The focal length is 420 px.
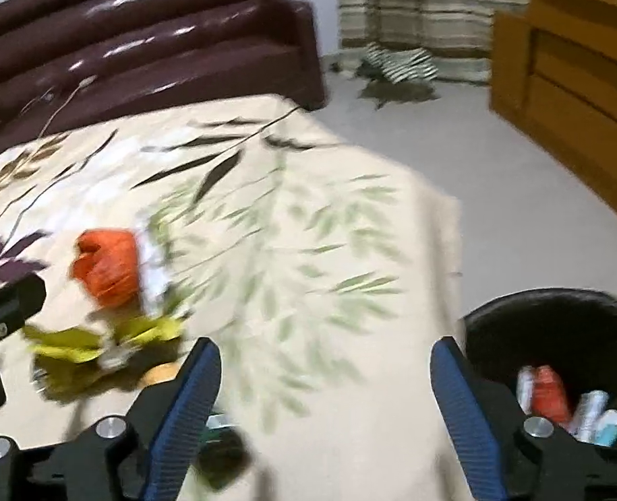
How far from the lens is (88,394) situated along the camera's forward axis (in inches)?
7.07

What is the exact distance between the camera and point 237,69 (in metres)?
1.649

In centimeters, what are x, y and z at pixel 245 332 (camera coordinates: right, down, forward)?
(-3.1, 4.0, 19.9)

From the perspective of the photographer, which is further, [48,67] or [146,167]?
[48,67]

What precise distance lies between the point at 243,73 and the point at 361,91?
2.329ft

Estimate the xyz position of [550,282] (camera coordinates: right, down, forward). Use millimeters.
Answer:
(619, 85, 937)

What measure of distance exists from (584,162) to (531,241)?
1.455ft

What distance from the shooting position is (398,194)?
27.3cm

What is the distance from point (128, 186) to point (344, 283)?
22.9 cm

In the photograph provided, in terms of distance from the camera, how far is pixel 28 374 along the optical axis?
0.628ft

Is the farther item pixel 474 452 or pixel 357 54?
pixel 357 54

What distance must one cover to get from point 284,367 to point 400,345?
52 mm

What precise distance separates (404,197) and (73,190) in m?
0.303

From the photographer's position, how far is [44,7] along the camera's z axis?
61.87 inches

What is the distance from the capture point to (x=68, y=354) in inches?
6.95

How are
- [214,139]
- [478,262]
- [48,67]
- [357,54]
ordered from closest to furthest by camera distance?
[214,139], [478,262], [48,67], [357,54]

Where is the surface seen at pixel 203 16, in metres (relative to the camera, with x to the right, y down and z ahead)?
(-0.568, -1.230, 1.900)

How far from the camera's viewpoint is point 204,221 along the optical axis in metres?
0.281

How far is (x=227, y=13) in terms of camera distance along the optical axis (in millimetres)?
1914

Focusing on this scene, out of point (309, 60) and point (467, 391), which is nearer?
point (467, 391)

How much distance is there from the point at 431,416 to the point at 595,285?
1.023 meters

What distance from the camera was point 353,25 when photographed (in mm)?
2084

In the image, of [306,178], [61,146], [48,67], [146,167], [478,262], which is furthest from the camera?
[48,67]
